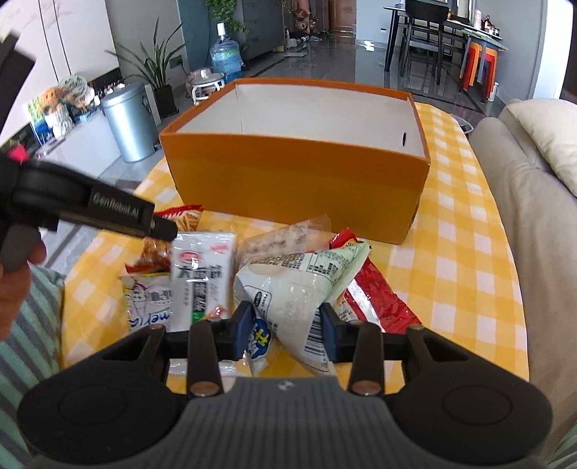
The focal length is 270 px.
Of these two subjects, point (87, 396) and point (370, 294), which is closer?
point (87, 396)

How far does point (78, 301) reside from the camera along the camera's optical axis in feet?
0.841

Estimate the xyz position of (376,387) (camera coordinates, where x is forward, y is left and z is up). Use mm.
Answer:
(56, -21, -36)

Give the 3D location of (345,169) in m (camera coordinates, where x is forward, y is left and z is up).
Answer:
(0.246, -0.053, 0.061)

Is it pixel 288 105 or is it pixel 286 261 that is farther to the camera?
pixel 288 105

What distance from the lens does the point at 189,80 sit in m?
1.713

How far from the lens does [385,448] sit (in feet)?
0.116

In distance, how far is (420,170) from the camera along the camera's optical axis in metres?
0.222

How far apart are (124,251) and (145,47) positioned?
75.73 inches

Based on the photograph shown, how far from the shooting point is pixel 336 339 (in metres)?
0.092

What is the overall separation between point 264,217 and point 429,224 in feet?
0.667

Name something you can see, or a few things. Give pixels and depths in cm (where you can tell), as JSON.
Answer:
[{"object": "clear rice-cracker bag", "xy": [294, 286]}, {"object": "white packet", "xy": [202, 272]}, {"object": "blue-lettered white bag", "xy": [147, 301], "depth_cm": 22.2}]

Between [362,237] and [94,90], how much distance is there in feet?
5.514

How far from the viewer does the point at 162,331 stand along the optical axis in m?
0.083

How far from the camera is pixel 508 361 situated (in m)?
0.185

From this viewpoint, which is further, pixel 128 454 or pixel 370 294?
pixel 370 294

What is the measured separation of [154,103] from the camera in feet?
4.855

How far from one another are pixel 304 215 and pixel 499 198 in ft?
1.718
